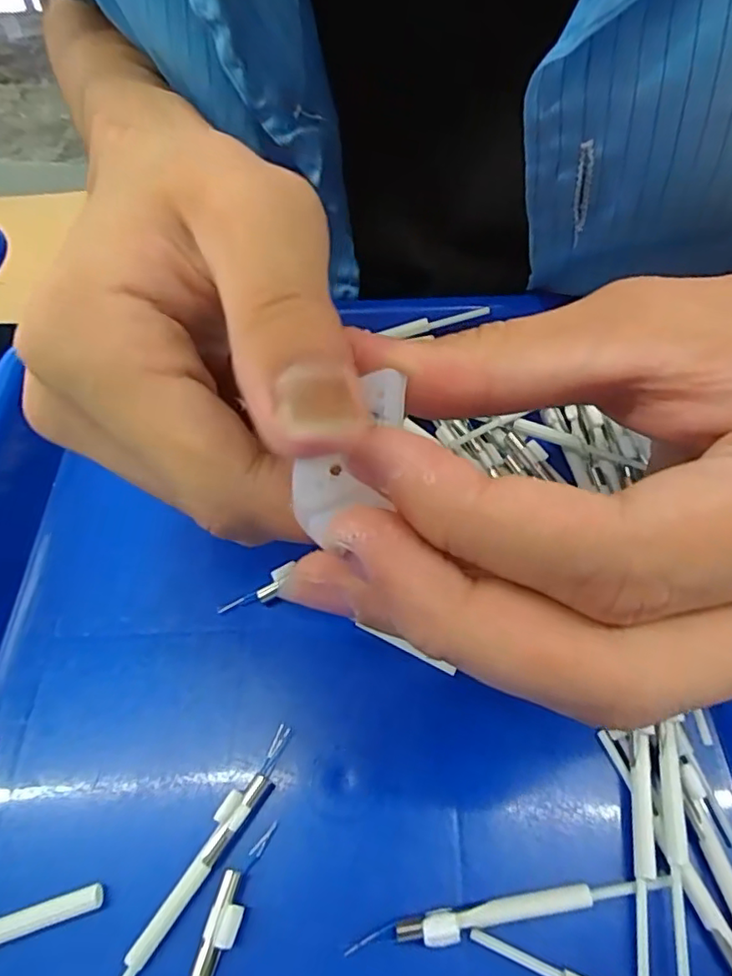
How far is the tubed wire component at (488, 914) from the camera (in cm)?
14.0
